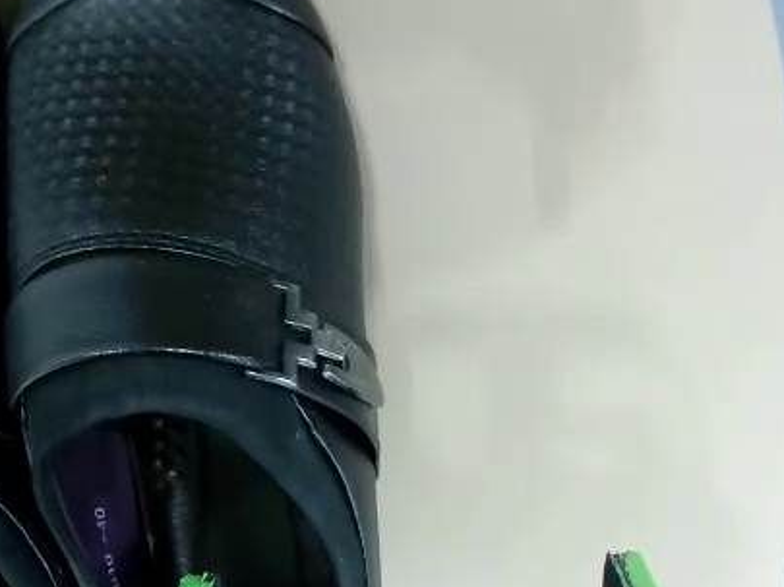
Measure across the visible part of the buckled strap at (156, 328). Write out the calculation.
True size ≈ 7.3 cm
Edge pixels: (8, 322), (351, 338)
Size in pixels = √((351 - 8)² + (338 - 322)²) = 343 px
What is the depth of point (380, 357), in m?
0.218
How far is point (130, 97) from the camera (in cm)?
14.4
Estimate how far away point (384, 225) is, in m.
0.208
